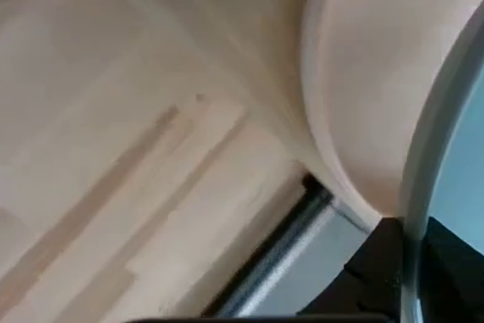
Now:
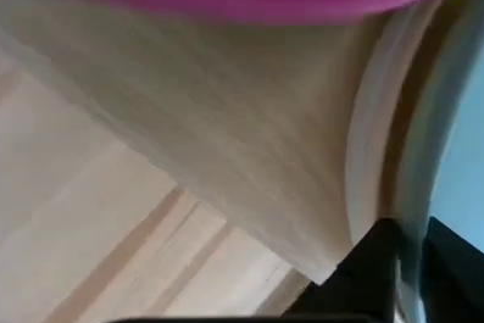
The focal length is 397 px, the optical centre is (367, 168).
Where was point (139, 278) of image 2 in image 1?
[139, 189]
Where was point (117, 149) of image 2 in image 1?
[116, 67]
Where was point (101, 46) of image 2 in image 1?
out of view
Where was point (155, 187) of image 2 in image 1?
[151, 105]
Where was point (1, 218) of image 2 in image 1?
[17, 124]
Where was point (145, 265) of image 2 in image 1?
[144, 177]
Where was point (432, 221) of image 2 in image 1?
on the gripper
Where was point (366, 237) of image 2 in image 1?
on the gripper
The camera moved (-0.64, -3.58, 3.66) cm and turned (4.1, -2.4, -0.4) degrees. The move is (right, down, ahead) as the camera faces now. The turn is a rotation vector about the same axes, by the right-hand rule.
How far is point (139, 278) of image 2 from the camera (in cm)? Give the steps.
In image 1: (139, 189)
Lens distortion: small
With the camera's turn undone = (139, 189) rotated by (-4.1, 2.4, 0.4) degrees = (159, 215)
Disparity in y = 215 − 278 = -63 px
Pixels from centre = 215 − 168 = 47 px
Depth = (focal length × move down − pixels from centre × move ahead) ÷ disparity = (397 × (-3.58) − 47 × 3.66) ÷ (-63) = (-1421.26 − 172.02) ÷ (-63) = -1593.28 ÷ (-63) = 25.3 cm
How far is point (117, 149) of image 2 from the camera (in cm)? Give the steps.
In image 1: (116, 67)
Lens distortion: small
With the camera's turn undone = (116, 67) rotated by (-4.1, 2.4, 0.4) degrees = (143, 97)
Disparity in y = 97 − 149 = -52 px
Pixels from centre = 97 − 168 = -71 px
Depth = (focal length × move down − pixels from centre × move ahead) ÷ disparity = (397 × (-3.58) − (-71) × 3.66) ÷ (-52) = (-1421.26 − (-259.86)) ÷ (-52) = -1161.4 ÷ (-52) = 22.3 cm
